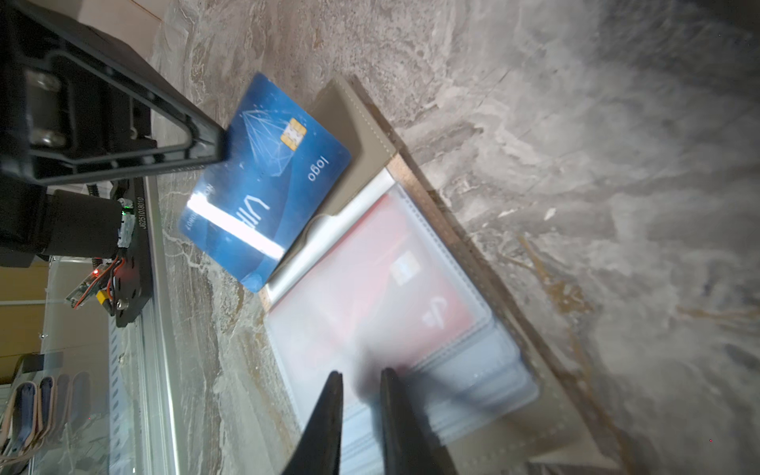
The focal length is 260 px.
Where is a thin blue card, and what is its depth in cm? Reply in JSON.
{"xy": [257, 196], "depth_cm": 12.6}
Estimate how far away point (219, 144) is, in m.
0.12
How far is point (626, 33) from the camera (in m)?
0.08
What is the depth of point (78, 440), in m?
0.32
